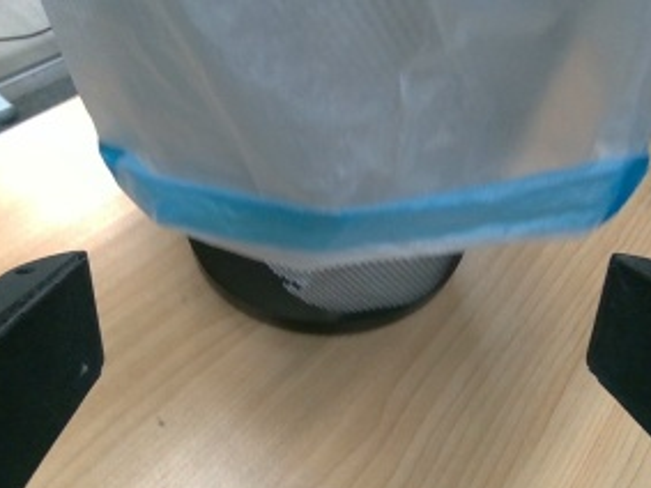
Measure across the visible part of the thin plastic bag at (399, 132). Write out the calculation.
Real size ~ 19.1 cm
Opposite edges: (100, 132), (649, 132)
Size in the image = 649 - 100 = 549 px
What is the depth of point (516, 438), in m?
0.263
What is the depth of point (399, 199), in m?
0.154
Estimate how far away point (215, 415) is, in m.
0.268
